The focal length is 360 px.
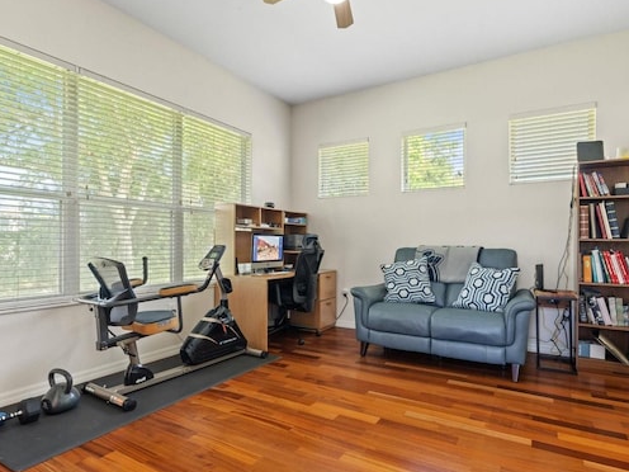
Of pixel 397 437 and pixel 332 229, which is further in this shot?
pixel 332 229

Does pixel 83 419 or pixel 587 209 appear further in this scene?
pixel 587 209

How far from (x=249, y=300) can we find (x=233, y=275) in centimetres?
33

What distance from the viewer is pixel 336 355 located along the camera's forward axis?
337 centimetres

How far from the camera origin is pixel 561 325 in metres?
3.15

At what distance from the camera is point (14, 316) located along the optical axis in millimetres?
2568

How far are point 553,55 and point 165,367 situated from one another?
15.1ft

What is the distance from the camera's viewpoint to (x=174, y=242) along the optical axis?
143 inches

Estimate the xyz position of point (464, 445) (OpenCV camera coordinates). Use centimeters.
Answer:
(80, 111, 179)

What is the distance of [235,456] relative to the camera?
181 cm

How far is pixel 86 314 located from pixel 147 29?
8.20 ft

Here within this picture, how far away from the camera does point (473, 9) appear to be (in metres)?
2.83

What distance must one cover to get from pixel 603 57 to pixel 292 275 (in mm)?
3661

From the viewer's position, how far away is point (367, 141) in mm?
4440

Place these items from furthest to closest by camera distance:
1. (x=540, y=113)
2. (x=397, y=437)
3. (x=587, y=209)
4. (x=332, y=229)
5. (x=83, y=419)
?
(x=332, y=229) → (x=540, y=113) → (x=587, y=209) → (x=83, y=419) → (x=397, y=437)

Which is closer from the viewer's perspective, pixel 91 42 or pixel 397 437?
pixel 397 437

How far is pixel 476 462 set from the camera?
1645 mm

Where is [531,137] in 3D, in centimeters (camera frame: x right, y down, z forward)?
(218, -98, 341)

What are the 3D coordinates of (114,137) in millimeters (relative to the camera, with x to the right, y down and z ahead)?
(-1645, -814, 3154)

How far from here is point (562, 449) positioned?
5.60 feet

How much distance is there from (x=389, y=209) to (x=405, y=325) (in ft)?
5.34

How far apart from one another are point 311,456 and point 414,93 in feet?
12.5

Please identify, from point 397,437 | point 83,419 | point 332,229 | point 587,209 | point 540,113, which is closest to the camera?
point 397,437
